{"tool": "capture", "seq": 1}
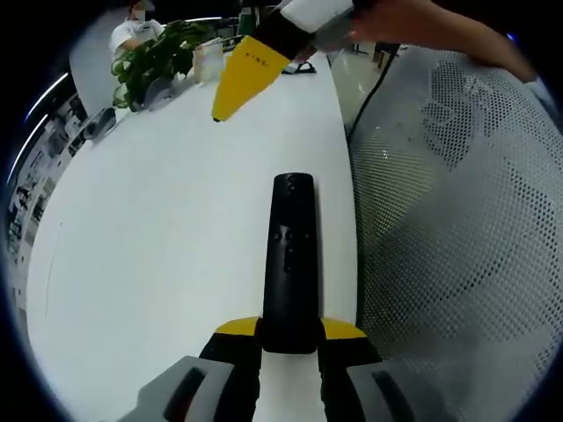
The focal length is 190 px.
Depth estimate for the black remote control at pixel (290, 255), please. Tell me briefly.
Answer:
I'd say 4.8 inches.
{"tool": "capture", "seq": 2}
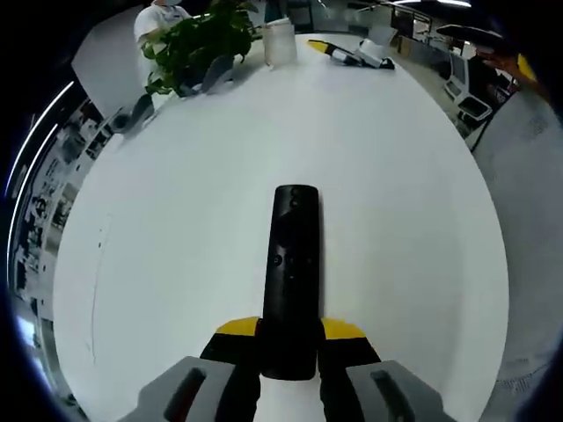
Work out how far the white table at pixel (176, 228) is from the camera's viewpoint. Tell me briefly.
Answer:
Depth: 7.0 inches.
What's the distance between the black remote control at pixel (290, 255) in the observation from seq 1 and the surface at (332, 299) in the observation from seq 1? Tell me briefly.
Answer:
Estimated: 1.9 inches.
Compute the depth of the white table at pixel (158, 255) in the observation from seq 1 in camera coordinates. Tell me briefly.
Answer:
Close to 5.7 inches.
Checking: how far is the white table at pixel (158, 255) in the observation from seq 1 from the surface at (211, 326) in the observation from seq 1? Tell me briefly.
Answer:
Somewhere around 3.4 inches.
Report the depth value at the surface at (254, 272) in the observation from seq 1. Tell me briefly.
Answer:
Around 5.6 inches.
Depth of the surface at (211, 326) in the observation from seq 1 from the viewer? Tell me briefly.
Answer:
4.7 inches, roughly.
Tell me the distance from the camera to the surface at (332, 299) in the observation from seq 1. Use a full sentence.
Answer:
The camera is 5.1 inches from the surface at (332, 299) in the observation from seq 1.
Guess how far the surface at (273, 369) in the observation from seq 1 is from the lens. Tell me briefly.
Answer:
I'd estimate 4.1 inches.
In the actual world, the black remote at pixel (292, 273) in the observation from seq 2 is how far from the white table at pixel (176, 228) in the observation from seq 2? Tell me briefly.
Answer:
My estimate is 5.7 inches.
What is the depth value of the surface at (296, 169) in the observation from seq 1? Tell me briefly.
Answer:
About 7.6 inches from the camera.
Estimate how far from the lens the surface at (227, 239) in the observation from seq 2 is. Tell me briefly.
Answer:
I'd say 6.5 inches.
